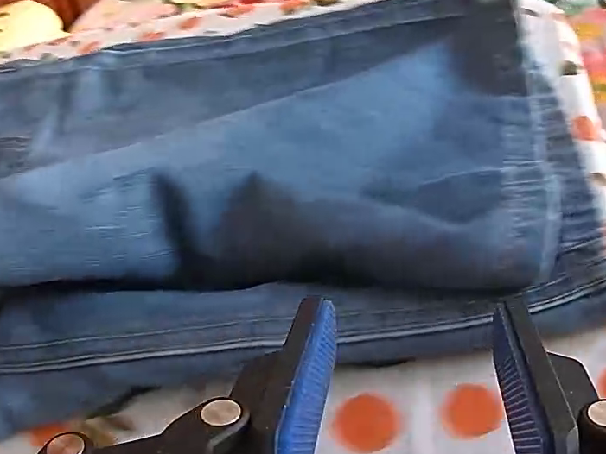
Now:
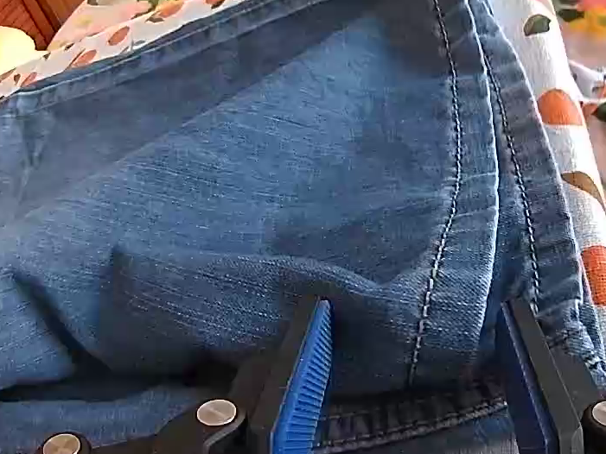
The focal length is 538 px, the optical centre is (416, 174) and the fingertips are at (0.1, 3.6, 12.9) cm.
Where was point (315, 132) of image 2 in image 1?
[399, 118]
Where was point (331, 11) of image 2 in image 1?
[410, 31]
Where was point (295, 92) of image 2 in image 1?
[381, 87]
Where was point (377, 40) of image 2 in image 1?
[447, 59]
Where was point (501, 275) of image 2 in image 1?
[550, 228]
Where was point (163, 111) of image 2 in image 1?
[252, 88]
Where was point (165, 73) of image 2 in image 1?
[257, 57]
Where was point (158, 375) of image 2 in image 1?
[262, 277]
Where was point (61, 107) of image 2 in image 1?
[151, 69]
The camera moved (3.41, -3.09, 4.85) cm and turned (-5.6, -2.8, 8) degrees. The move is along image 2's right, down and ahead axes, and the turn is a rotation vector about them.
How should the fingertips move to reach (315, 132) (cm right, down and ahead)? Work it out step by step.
In image 1: (399, 118)
Lens distortion: small
Corrected for the turn = (399, 118) rotated by (5.6, 2.8, -8) degrees = (414, 65)
Disparity in x = 414 - 315 = 99 px
Pixels from centre = 414 - 416 = -2 px
Depth = (focal length × move right - pixels from centre × move ahead) / disparity = (538 × 3.41 - (-2) × 4.85) / 99 = (1834.58 - (-9.7)) / 99 = 1844.28 / 99 = 18.6 cm
Right of the camera = (x - centre x) × depth / focal length = (315 - 416) × 18.6 / 538 = -3.5 cm
Down from the camera = (y - centre y) × depth / focal length = (132 - 174) × 18.6 / 538 = -1.5 cm
From the fingertips = (right, down, depth) - fingertips = (-3.5, -1.5, 18.6) - (0.1, 3.6, 12.9) = (-3.6, -5.1, 5.7) cm
Is that point where the fingertips would close? no
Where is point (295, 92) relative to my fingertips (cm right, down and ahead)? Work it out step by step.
In image 1: (381, 87)
Lens distortion: small
Corrected for the turn = (381, 87) rotated by (5.6, 2.8, -8) degrees = (391, 36)
Disparity in x = 391 - 295 = 96 px
Pixels from centre = 391 - 416 = -25 px
Depth = (focal length × move right - pixels from centre × move ahead) / disparity = (538 × 3.41 - (-25) × 4.85) / 96 = (1834.58 - (-121.25)) / 96 = 1955.83 / 96 = 20.4 cm
Right of the camera ≈ -4.7 cm
Down from the camera ≈ -3.2 cm
From the fingertips = (right, down, depth) - fingertips = (-4.7, -3.2, 20.4) - (0.1, 3.6, 12.9) = (-4.8, -6.8, 7.5) cm
Is that point where the fingertips would close? no
